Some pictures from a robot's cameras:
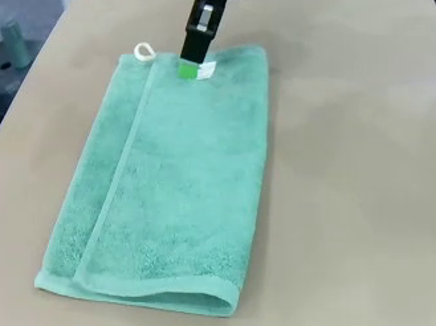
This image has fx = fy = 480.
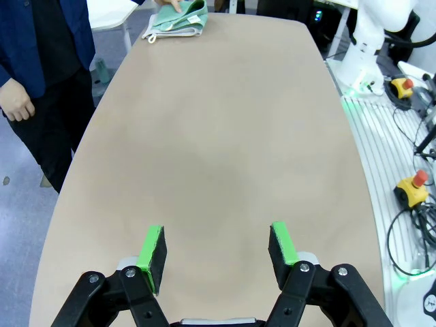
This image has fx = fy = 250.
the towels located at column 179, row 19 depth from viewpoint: 69 cm
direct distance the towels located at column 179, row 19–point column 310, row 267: 80 cm
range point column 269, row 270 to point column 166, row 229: 17 cm
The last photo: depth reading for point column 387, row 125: 73 cm
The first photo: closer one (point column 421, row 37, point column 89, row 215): Point column 89, row 215
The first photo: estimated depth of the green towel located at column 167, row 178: 48 cm
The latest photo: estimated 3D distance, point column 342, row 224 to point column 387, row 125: 57 cm
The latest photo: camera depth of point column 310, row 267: 10 cm
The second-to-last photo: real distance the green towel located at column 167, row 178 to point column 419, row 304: 27 cm
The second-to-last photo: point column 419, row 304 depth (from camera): 39 cm
